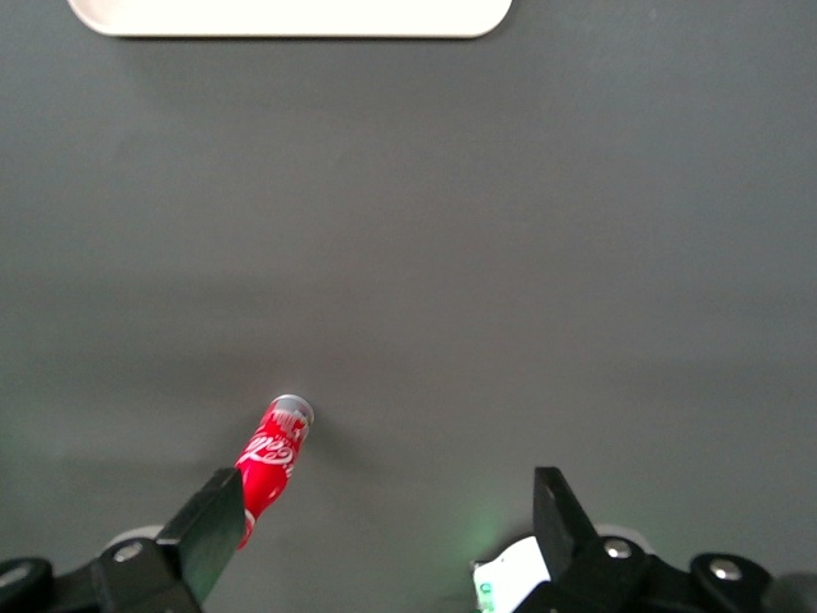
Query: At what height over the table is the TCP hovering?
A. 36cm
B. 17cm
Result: A.
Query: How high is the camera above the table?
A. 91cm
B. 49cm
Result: B.
